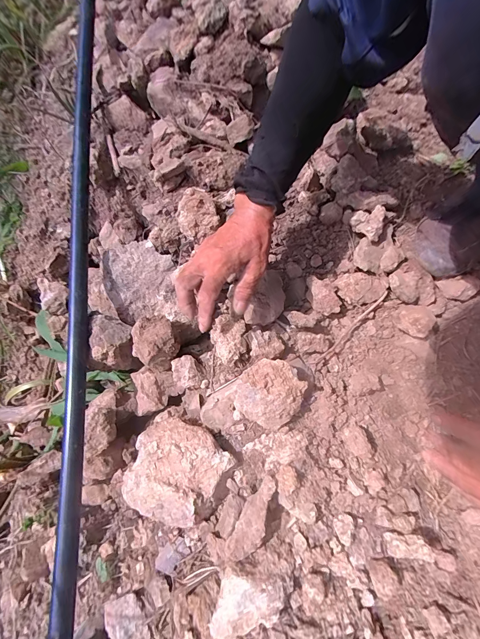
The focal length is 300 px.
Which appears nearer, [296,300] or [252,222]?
[252,222]

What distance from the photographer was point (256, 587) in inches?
13.29

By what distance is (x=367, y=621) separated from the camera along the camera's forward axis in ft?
1.121

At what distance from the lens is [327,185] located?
503mm

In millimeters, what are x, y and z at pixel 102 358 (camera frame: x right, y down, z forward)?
(-214, 61, 471)

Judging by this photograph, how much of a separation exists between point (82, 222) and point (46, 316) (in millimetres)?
346

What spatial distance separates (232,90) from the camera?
0.509 metres

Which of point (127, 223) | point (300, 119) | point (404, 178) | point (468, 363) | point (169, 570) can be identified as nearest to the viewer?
point (300, 119)

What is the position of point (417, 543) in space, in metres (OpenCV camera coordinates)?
(0.202, 0.256, 0.345)

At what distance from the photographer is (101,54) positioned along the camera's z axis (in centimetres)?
63.3

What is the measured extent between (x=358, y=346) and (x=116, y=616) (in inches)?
18.34

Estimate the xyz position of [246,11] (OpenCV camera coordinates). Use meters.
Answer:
(0.010, -0.494, 0.485)

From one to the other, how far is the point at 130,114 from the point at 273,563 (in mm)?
767

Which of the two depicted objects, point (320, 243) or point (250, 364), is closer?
point (250, 364)

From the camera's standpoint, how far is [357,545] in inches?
14.47

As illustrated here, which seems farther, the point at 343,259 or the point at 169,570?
the point at 343,259

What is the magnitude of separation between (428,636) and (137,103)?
0.923m

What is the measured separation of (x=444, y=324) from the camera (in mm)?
472

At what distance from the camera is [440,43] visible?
196 millimetres

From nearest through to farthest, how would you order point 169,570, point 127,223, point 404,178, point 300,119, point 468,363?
point 300,119
point 169,570
point 468,363
point 404,178
point 127,223

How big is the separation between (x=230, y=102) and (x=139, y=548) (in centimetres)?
70.3

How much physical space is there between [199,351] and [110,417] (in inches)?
7.19

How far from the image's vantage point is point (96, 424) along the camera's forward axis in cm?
48.3
